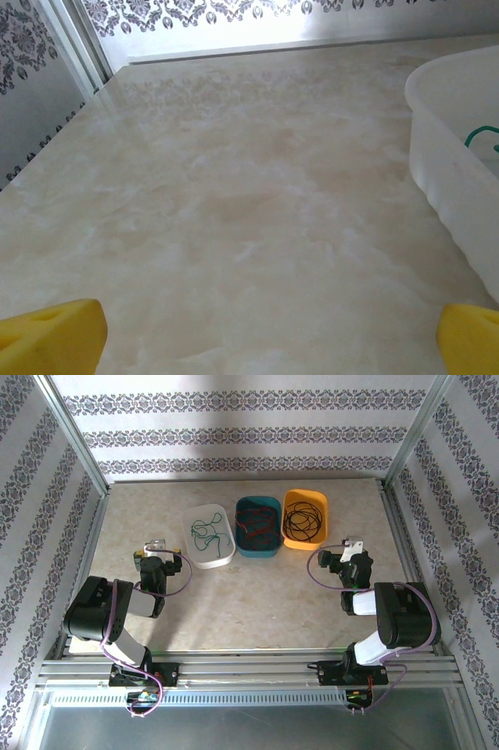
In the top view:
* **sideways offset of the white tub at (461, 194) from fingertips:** right: 0.096 metres
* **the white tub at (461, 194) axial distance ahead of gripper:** 0.082 metres
